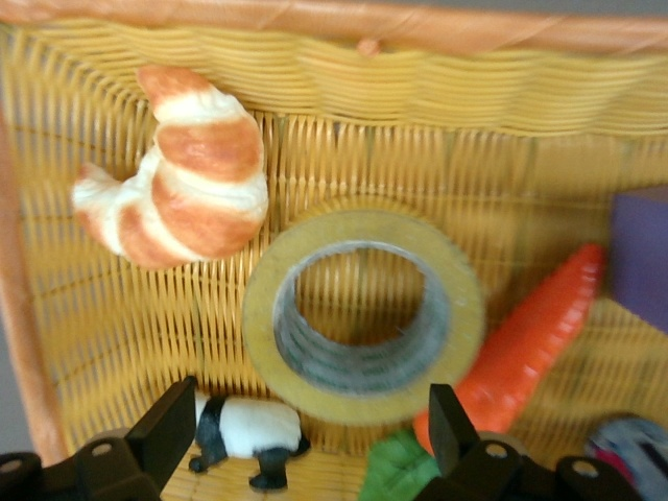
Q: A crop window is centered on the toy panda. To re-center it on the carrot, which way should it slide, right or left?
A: right
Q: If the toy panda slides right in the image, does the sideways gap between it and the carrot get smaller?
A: yes
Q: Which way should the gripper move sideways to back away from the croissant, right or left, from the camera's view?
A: right
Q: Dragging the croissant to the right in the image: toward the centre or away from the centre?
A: toward the centre
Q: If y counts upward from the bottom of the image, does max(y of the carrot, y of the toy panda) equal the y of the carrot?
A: yes
